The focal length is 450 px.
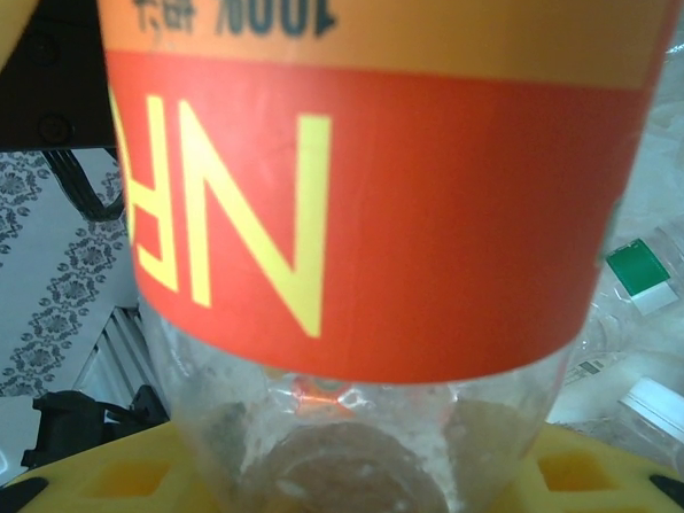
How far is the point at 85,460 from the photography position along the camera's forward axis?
0.225 feet

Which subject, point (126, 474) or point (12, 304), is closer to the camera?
point (126, 474)

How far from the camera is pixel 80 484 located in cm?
6.2

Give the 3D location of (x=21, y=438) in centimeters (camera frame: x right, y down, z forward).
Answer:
(-27.6, 15.7, 38.6)

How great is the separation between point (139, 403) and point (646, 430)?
21.16 inches

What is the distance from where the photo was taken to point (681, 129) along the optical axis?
26.4 centimetres

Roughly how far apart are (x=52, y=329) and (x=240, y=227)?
2.588 ft

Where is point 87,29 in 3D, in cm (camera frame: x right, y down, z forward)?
(-5.2, -4.7, 9.2)

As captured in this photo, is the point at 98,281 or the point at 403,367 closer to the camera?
the point at 403,367

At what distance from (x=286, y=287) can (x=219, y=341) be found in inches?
0.48

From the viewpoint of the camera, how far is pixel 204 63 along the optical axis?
43mm

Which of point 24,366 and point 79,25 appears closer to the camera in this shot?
point 79,25

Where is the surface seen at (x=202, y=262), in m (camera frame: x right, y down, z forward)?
(-0.016, 0.001, 0.052)

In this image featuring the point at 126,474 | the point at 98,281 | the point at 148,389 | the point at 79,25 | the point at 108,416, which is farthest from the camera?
the point at 98,281

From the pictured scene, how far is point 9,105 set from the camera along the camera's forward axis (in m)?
0.086

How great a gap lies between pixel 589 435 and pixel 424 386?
198 millimetres

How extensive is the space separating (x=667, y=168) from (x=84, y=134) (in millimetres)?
298

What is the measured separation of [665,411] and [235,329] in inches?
8.27

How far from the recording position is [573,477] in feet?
0.227

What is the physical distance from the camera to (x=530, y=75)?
0.145 ft

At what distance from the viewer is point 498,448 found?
0.198 ft

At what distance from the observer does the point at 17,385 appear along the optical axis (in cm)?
68.9

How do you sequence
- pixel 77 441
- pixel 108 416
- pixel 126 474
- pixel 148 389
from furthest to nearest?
1. pixel 148 389
2. pixel 108 416
3. pixel 77 441
4. pixel 126 474
